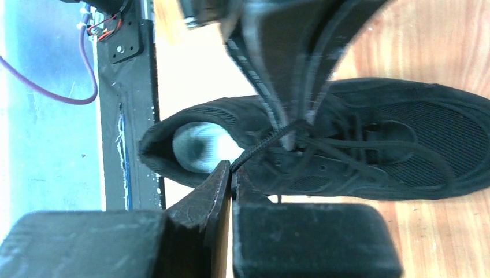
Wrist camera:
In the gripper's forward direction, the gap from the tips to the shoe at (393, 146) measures 0.7 in.
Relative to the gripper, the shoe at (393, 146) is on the right.
